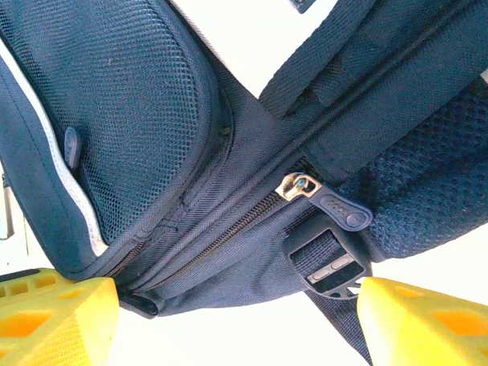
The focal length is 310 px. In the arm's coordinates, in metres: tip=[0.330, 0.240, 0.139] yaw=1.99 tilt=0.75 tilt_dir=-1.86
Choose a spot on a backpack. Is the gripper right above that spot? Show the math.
Backpack: at (168, 176)
Where the gripper would land: (305, 256)
Error right in the image ≈ -0.033 m
Error up in the image ≈ 0.034 m
Image right, in the arm's axes = (cos(yaw), sin(yaw)) = (cos(1.99), sin(1.99)) = (-0.407, 0.913)
Image up, in the arm's axes = (-sin(yaw), cos(yaw)) = (-0.913, -0.407)
Move = error right * image right + error up * image up = -0.033 * (-0.407, 0.913) + 0.034 * (-0.913, -0.407) = (-0.018, -0.044) m
Target = tip + move = (0.330, 0.240) + (-0.018, -0.044) = (0.312, 0.196) m
Length of the move = sqrt((-0.018)^2 + (-0.044)^2) = 0.048 m
Lined up (within 0.02 m)? 0.048 >= 0.02, so no
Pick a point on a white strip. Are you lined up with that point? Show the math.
White strip: at (98, 246)
Where the gripper would land: (305, 256)
Error right in the image ≈ -0.077 m
Error up in the image ≈ 0.004 m
Image right, in the arm's axes = (cos(yaw), sin(yaw)) = (cos(1.99), sin(1.99)) = (-0.407, 0.913)
Image up, in the arm's axes = (-sin(yaw), cos(yaw)) = (-0.913, -0.407)
Move = error right * image right + error up * image up = -0.077 * (-0.407, 0.913) + 0.004 * (-0.913, -0.407) = (0.028, -0.072) m
Target = tip + move = (0.330, 0.240) + (0.028, -0.072) = (0.358, 0.168) m
Length of the move = sqrt(0.028^2 + (-0.072)^2) = 0.077 m
Lined up (within 0.02 m)? 0.077 >= 0.02, so no
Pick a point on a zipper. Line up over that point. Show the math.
Zipper: at (348, 213)
Where the gripper would land: (305, 256)
Error right in the image ≈ 0.020 m
Error up in the image ≈ 0.020 m
Image right, in the arm's axes = (cos(yaw), sin(yaw)) = (cos(1.99), sin(1.99)) = (-0.407, 0.913)
Image up, in the arm's axes = (-sin(yaw), cos(yaw)) = (-0.913, -0.407)
Move = error right * image right + error up * image up = 0.020 * (-0.407, 0.913) + 0.020 * (-0.913, -0.407) = (-0.026, 0.010) m
Target = tip + move = (0.330, 0.240) + (-0.026, 0.010) = (0.304, 0.250) m
Length of the move = sqrt((-0.026)^2 + 0.010^2) = 0.028 m
Already lined up (within 0.02 m)? 0.028 >= 0.02, so no
